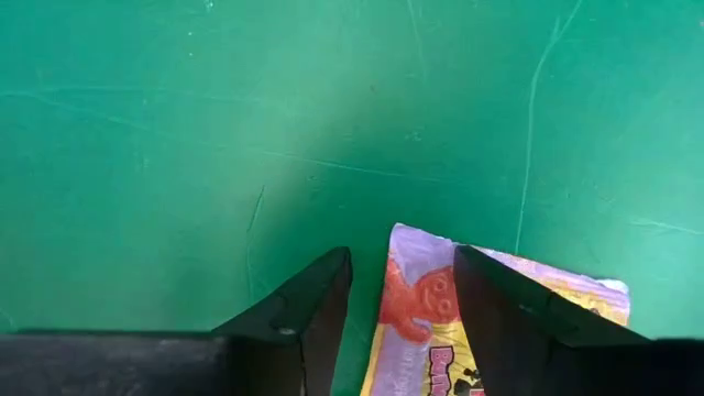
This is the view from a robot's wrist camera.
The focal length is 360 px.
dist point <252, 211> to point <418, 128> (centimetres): 5.3
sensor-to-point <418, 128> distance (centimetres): 10.1
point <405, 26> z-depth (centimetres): 9.9
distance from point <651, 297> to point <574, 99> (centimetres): 6.6
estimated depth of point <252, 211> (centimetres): 10.1
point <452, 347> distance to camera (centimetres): 10.7
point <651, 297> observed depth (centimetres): 10.9
